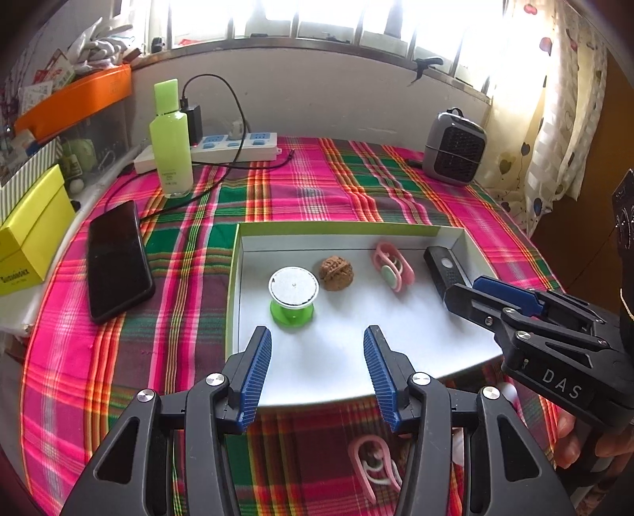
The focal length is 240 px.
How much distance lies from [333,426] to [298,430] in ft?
0.076

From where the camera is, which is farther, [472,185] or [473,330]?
[472,185]

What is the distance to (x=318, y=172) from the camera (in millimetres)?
346

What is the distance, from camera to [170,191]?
10.27 inches

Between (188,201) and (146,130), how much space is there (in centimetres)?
36.8

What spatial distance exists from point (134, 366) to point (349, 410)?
6.39 inches

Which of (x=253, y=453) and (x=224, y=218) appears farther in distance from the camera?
(x=224, y=218)

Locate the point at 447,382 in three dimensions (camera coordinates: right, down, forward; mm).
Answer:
(103, 89, 159)

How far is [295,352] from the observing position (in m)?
0.167

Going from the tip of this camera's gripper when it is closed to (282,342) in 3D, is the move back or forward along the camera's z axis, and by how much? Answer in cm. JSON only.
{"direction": "forward", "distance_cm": 4.0}

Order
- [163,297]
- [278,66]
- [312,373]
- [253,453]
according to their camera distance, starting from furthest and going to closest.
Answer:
[278,66], [163,297], [312,373], [253,453]

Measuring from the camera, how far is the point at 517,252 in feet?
0.964

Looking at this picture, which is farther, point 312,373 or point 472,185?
point 472,185

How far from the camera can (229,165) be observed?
0.338 metres

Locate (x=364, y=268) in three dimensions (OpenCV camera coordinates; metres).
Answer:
(0.045, -0.002, 0.226)

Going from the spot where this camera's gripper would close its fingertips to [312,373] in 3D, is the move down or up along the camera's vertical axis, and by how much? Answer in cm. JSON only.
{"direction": "down", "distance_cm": 3.7}

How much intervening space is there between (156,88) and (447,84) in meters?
0.644

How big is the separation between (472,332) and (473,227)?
0.192 meters

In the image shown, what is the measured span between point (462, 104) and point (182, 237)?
2.404 ft

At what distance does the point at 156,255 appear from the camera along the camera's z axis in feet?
0.678

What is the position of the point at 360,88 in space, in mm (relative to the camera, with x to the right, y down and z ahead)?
(99, -415, 442)

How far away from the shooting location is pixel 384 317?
19.4 cm

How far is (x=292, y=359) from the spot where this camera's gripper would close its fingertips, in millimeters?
46

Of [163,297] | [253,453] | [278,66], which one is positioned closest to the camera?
[253,453]

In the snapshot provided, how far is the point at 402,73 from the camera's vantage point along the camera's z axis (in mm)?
413

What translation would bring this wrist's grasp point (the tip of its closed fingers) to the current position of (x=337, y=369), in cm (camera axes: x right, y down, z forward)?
(1.5, 3.6, 3.2)

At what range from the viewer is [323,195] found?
11.54 inches
